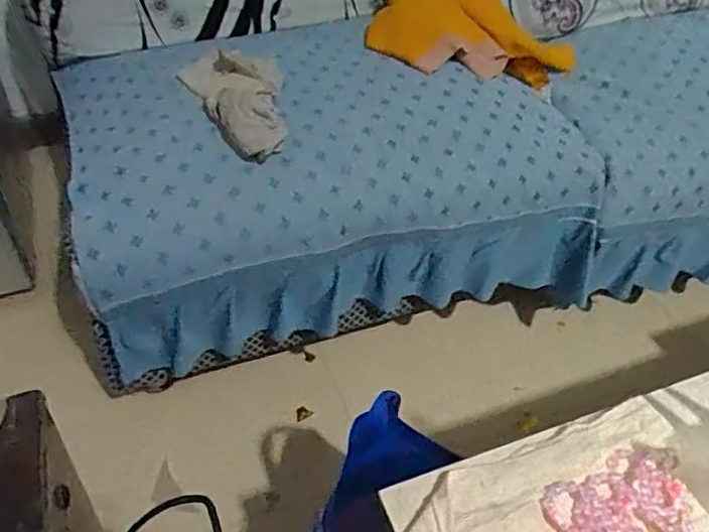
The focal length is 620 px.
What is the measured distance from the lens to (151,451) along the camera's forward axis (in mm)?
1195

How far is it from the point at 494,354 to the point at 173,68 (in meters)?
0.871

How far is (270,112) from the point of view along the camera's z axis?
0.991 metres

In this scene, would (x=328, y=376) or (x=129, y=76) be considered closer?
(x=129, y=76)

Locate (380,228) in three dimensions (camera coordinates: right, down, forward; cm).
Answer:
(4.3, -6.3, 103.7)

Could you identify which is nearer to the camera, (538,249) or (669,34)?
(538,249)

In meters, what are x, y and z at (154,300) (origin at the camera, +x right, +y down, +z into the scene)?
(-0.307, 0.053, 0.954)

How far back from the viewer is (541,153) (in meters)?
1.122

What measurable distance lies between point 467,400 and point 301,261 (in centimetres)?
51.4

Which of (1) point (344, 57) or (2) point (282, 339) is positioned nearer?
(2) point (282, 339)

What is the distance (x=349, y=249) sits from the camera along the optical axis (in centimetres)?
102.3

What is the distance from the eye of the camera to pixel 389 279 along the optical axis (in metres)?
1.137

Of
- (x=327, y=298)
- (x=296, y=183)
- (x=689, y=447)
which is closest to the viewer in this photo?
(x=689, y=447)

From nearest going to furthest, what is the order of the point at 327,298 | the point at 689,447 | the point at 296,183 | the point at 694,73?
the point at 689,447 → the point at 296,183 → the point at 327,298 → the point at 694,73

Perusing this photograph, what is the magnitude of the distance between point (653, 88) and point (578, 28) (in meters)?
0.229

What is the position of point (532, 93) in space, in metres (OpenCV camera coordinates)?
(0.357, -0.347, 1.250)

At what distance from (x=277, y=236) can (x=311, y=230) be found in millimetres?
56

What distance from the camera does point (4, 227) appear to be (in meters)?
1.445

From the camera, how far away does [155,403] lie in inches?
49.33

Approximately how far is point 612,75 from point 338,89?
1.890 feet

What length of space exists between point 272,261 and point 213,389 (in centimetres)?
41.1

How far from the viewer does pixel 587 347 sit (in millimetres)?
1357

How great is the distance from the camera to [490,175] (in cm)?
106.9
